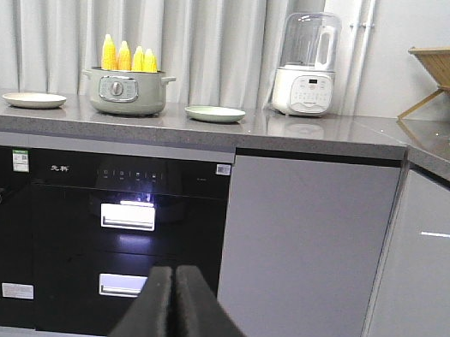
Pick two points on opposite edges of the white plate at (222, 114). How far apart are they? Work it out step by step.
True span ~ 17.4 cm
Opposite edges: (187, 113), (243, 115)
Span in pixels = sqrt((243 - 187)**2 + (115 - 113)**2) = 56 px
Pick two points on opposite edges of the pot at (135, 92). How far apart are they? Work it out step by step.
True span ~ 23.5 cm
Opposite edges: (89, 89), (165, 94)
Span in pixels = sqrt((165 - 89)**2 + (94 - 89)**2) = 76 px
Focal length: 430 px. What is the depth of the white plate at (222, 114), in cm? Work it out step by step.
Distance = focal length * true span / span in pixels = 430 * 17.4 / 56 = 133.6 cm
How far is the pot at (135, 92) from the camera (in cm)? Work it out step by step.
Distance = focal length * true span / span in pixels = 430 * 23.5 / 76 = 133.0 cm
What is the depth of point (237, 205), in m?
1.264
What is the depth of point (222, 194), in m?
1.259
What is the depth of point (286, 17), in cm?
165.6
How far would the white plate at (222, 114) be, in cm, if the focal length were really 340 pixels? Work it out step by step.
Distance = focal length * true span / span in pixels = 340 * 17.4 / 56 = 105.6 cm
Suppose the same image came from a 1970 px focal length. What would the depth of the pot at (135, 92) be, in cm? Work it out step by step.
Distance = focal length * true span / span in pixels = 1970 * 23.5 / 76 = 609.1 cm
